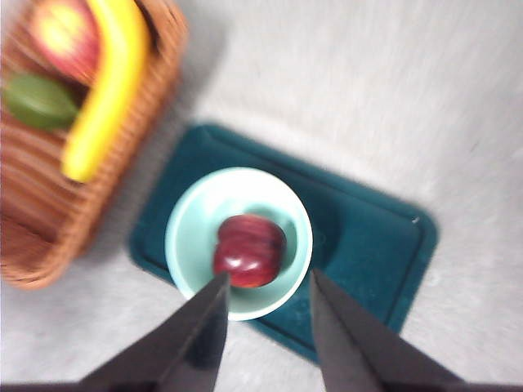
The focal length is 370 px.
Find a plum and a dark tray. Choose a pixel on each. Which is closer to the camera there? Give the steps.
Plum: pixel (249, 251), depth: about 30.0 cm
Dark tray: pixel (368, 245), depth: about 33.3 cm
Comparison: 30.0 < 33.3
Closer to the camera: plum
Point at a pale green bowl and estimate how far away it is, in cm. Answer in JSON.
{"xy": [189, 221], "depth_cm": 32.8}
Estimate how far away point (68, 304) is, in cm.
37.4
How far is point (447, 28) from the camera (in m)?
0.368
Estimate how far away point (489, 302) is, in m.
0.310
